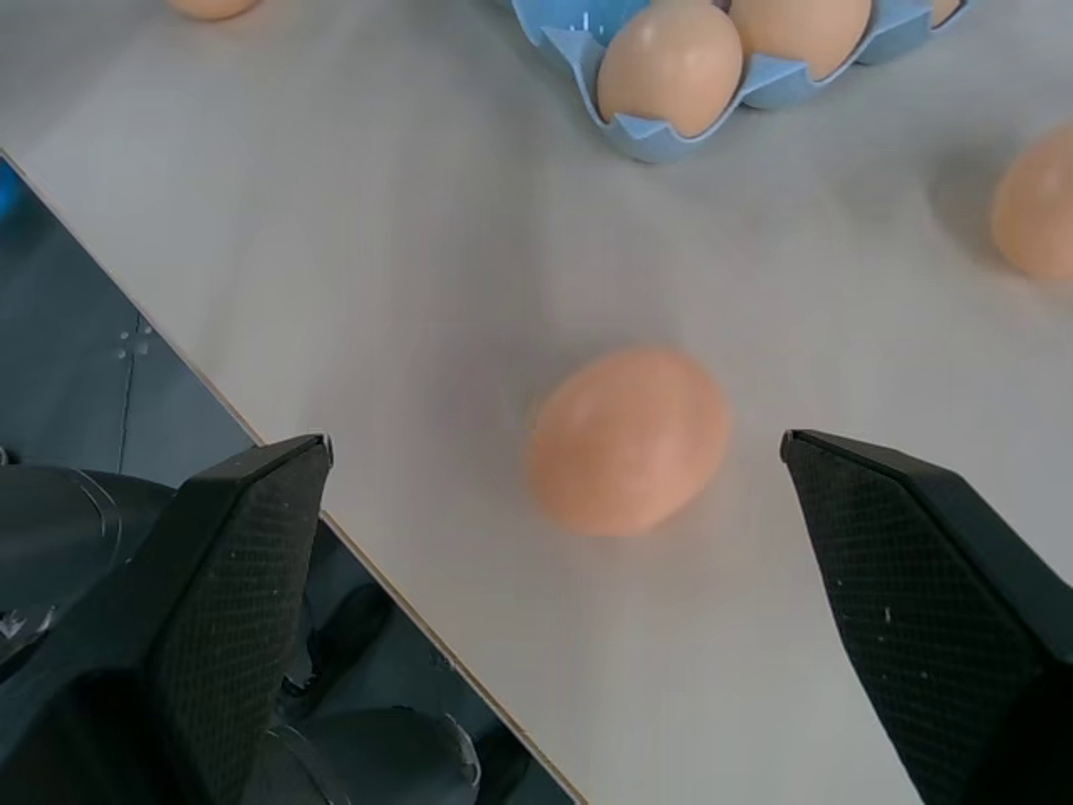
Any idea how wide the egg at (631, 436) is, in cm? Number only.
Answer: 5
